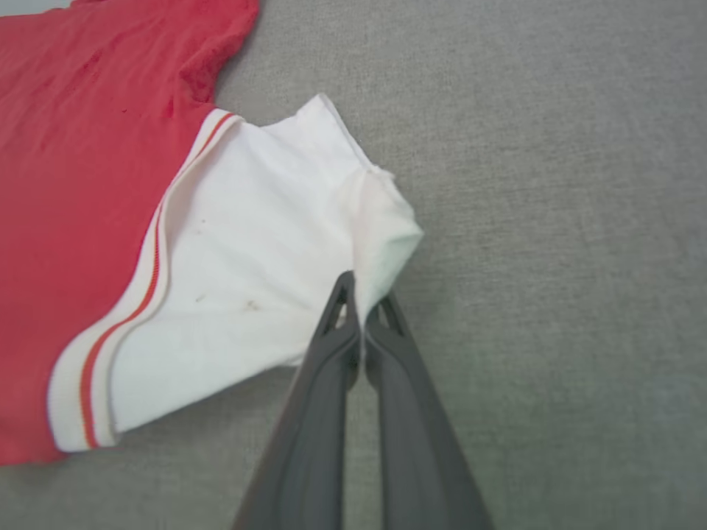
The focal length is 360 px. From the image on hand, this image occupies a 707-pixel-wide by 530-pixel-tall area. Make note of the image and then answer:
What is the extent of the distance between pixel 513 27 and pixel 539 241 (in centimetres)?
12.7

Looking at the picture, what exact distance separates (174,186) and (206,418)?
0.102 metres

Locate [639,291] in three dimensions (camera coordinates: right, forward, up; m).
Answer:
(0.097, 0.117, -0.009)

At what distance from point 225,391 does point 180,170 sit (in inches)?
4.21

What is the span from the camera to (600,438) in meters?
0.107

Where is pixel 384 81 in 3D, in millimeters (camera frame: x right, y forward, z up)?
(16, 179, 93)

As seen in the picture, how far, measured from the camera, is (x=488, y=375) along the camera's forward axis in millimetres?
119

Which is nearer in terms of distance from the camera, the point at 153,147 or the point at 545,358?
the point at 545,358

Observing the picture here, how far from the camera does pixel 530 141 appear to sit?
0.148 metres

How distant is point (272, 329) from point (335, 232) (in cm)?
4.4

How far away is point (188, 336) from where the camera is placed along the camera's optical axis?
0.454 feet

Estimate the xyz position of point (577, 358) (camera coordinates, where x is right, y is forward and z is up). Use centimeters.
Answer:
(7.3, 11.5, -3.0)

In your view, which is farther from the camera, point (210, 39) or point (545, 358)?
point (210, 39)

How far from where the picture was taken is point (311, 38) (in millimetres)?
208

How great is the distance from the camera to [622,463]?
0.103 metres

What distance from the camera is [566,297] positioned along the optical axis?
0.399ft

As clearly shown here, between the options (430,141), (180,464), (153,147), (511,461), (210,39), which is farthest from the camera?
(210,39)

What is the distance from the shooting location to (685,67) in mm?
149

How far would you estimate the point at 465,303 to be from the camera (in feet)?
0.421

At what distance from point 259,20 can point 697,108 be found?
0.803ft

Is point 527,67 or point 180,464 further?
point 527,67

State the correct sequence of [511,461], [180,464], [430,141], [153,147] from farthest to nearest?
[153,147], [430,141], [180,464], [511,461]

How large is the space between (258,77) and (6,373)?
18.9cm
